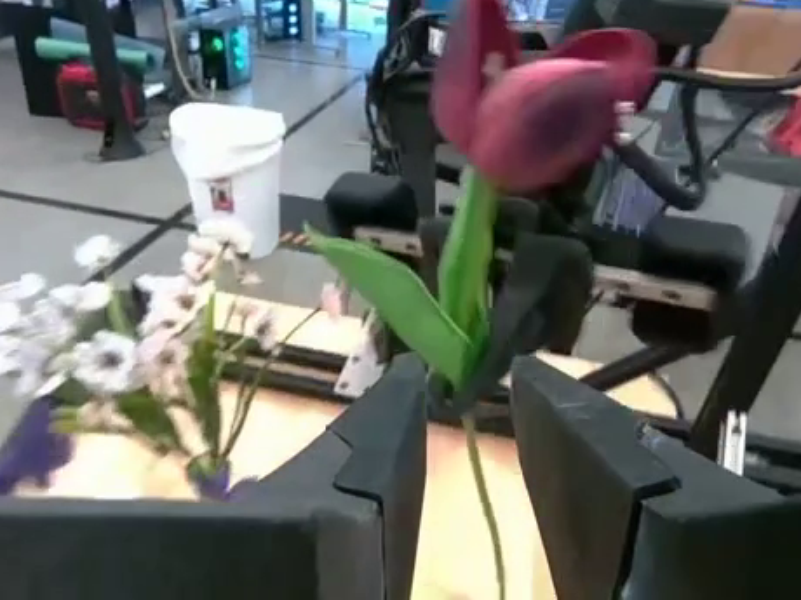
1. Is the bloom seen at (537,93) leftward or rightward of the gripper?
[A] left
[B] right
[B]
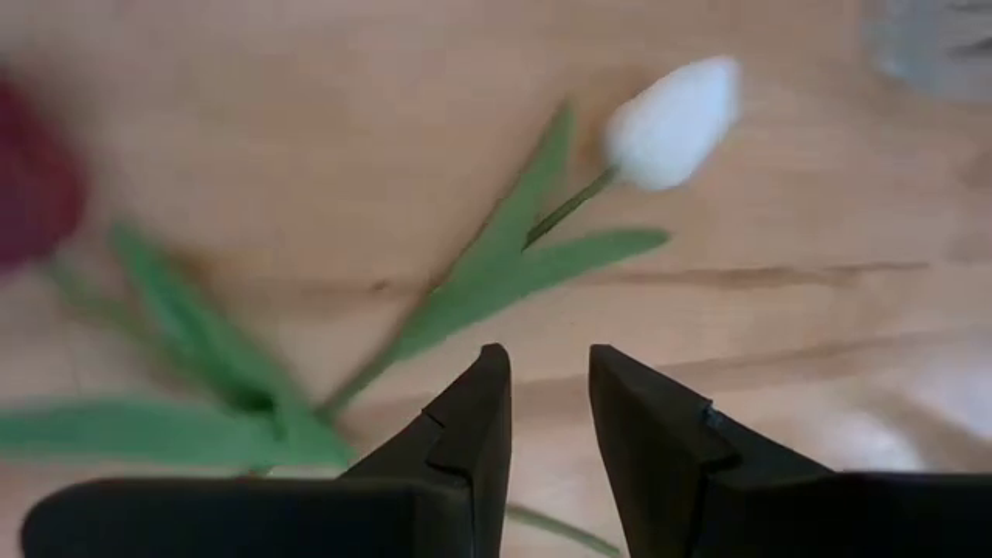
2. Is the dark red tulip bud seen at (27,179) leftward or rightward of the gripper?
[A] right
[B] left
[B]
